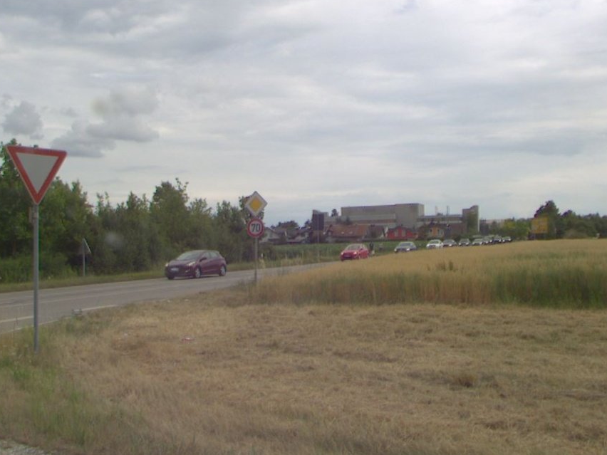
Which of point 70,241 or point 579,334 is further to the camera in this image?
point 70,241

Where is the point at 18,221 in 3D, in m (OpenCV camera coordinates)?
(-16.75, -0.34, 40.42)

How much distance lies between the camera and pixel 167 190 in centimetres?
5828

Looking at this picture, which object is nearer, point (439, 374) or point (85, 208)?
point (439, 374)

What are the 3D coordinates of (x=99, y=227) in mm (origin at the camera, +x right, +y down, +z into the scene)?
(-13836, -3, 46773)

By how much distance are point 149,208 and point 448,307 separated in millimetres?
51154

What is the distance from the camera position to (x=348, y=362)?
9.39 meters

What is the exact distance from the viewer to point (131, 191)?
55.4 m

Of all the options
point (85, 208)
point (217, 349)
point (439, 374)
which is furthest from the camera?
point (85, 208)

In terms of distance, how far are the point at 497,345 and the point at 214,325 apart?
5.12 meters

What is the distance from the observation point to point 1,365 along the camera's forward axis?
8.43m

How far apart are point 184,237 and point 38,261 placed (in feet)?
61.7

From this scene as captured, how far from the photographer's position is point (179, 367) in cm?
891

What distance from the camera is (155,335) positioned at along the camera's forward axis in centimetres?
1158

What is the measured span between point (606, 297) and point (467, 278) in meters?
3.08

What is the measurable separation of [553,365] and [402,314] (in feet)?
18.4

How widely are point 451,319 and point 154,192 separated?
57069mm

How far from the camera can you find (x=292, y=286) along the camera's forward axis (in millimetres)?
18502

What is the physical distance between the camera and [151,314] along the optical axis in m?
15.3

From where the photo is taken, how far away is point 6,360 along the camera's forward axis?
8562 millimetres

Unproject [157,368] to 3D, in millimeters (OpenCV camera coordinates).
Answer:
(-1919, 1786, 9093)

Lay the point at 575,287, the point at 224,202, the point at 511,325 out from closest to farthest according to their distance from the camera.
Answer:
the point at 511,325, the point at 575,287, the point at 224,202

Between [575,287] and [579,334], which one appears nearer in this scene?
[579,334]
